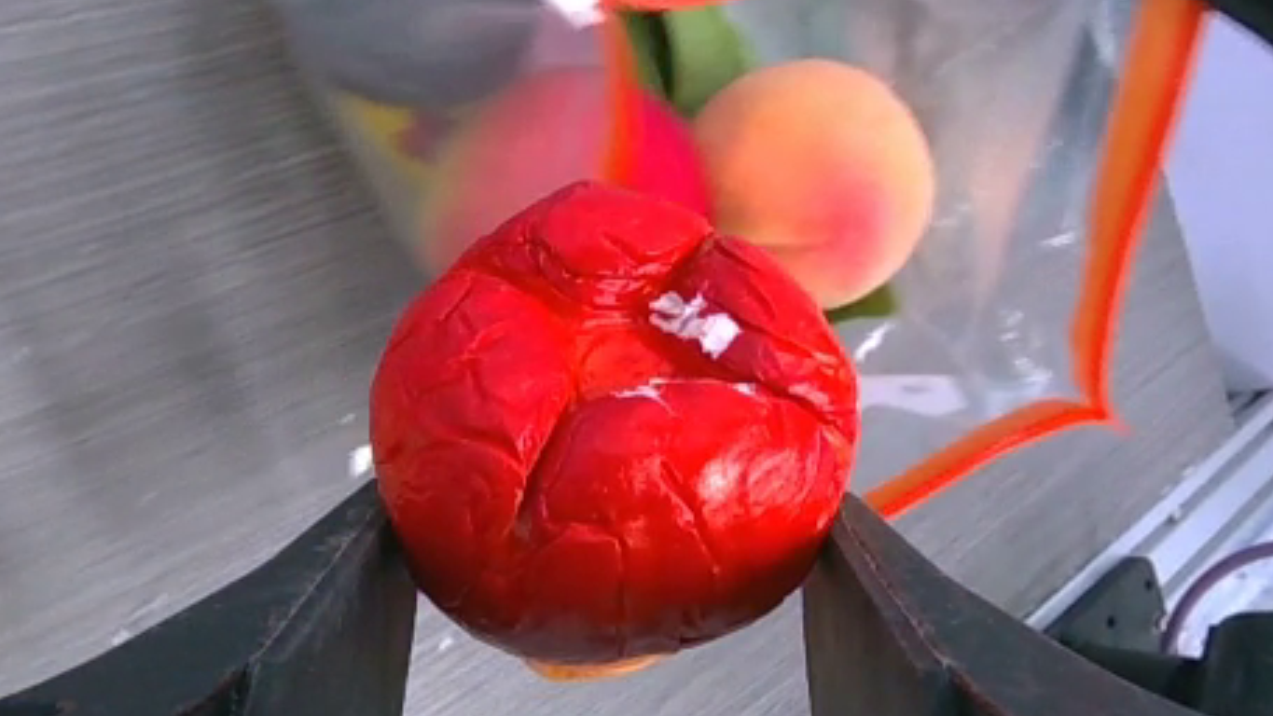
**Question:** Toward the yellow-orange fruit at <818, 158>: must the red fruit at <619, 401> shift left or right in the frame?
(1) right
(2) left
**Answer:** (1)

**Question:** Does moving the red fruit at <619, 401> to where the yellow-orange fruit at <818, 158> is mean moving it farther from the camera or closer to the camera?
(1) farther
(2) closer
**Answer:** (1)

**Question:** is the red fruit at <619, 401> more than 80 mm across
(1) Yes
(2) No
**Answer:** (2)

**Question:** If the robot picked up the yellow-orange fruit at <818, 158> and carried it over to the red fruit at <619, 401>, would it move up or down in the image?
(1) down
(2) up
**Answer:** (1)

